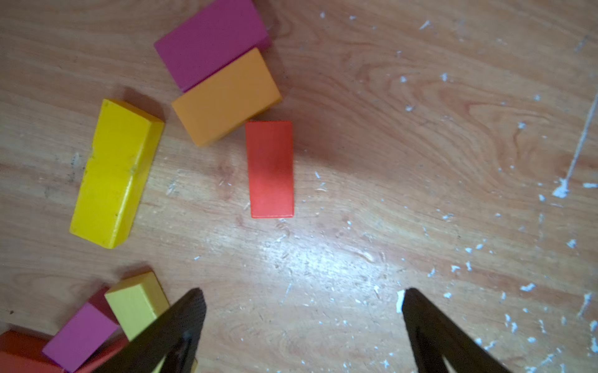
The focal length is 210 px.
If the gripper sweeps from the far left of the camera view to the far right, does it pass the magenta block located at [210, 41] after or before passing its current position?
before
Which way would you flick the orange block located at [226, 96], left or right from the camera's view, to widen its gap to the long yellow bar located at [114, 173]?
right
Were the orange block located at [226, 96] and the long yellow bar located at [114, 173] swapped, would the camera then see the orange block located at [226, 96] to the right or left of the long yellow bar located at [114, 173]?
left
